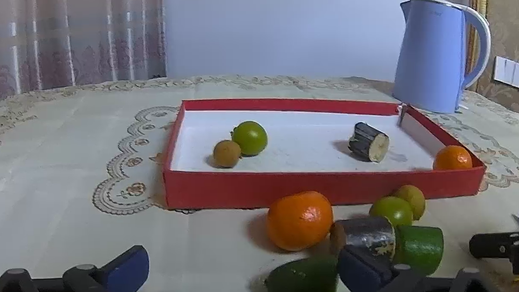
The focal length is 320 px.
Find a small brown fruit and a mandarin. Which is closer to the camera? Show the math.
Small brown fruit: at (226, 154), depth ≈ 29.3 cm
Mandarin: at (300, 220), depth ≈ 19.1 cm
Compare the depths: 19.1 < 29.3
Closer: mandarin
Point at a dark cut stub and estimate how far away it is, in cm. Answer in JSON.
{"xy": [368, 235], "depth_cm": 17.9}
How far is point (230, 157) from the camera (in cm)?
29.4
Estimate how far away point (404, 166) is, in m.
0.33
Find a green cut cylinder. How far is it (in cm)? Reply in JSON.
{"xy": [419, 247], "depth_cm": 17.3}
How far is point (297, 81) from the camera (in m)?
0.67
